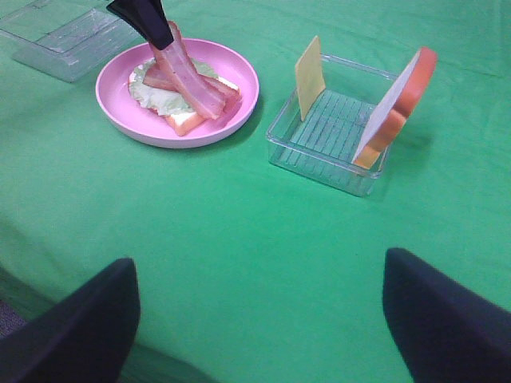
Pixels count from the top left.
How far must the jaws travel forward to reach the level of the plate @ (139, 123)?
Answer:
Looks like 0.387m.
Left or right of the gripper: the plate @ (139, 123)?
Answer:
Confirmed: left.
